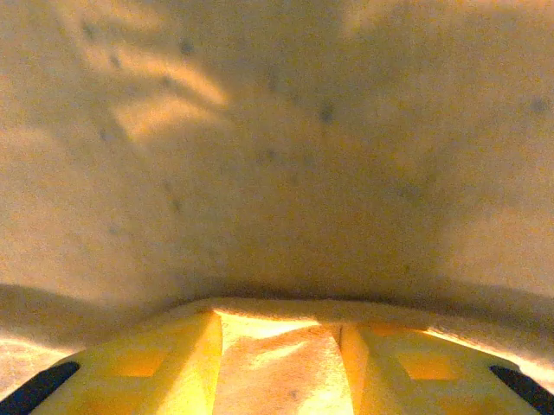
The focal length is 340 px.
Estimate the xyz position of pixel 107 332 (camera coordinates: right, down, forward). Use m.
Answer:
(-0.053, 0.039, 0.104)

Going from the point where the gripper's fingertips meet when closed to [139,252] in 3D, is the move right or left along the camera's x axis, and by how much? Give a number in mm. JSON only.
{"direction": "left", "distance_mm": 39}

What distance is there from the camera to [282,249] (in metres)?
0.083

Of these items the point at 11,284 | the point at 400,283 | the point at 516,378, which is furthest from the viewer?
the point at 11,284

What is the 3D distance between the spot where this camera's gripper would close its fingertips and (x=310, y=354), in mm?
13

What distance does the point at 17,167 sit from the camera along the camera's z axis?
0.087 metres

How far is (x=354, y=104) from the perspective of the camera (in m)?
0.068

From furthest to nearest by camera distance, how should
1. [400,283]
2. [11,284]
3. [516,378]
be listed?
[11,284]
[400,283]
[516,378]

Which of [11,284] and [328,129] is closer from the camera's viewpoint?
[328,129]

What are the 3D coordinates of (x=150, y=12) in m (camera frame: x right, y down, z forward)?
(-0.025, -0.039, 0.067)

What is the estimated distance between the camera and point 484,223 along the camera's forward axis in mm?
73

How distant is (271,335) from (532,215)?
0.070 metres

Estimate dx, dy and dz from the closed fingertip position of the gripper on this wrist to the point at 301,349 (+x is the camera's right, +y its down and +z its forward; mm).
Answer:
(6, 7, 4)

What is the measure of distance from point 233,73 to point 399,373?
0.066 meters

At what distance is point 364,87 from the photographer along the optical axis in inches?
2.60

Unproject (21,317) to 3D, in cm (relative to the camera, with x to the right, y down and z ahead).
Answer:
(-8.3, 3.6, 10.8)

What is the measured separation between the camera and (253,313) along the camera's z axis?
87mm

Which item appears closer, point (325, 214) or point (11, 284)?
point (325, 214)

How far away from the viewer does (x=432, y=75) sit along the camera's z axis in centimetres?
6.3

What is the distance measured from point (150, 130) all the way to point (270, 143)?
2.8 cm

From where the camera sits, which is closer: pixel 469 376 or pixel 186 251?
pixel 469 376

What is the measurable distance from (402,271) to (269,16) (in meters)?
0.063

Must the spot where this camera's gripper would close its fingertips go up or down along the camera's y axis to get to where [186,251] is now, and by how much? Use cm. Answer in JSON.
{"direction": "up", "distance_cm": 2.3}

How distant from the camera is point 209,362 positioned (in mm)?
81

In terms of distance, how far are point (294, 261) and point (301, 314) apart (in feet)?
0.046

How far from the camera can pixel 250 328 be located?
92mm
